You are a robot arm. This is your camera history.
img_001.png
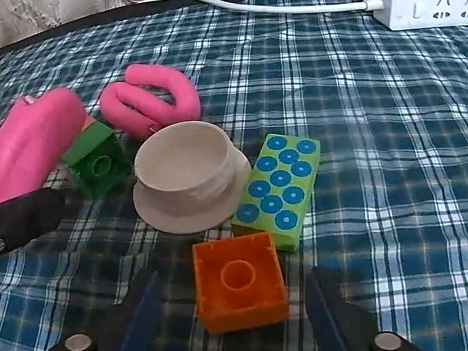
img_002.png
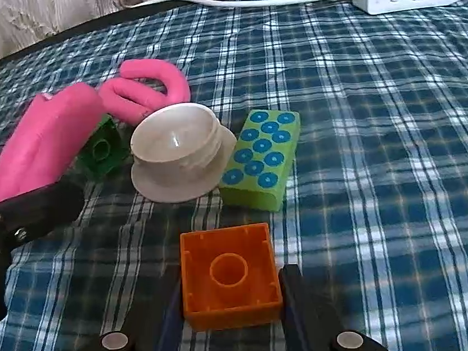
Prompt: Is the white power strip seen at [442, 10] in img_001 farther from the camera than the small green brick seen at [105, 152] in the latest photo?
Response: yes

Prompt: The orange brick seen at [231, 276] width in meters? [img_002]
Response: roughly 0.031 m

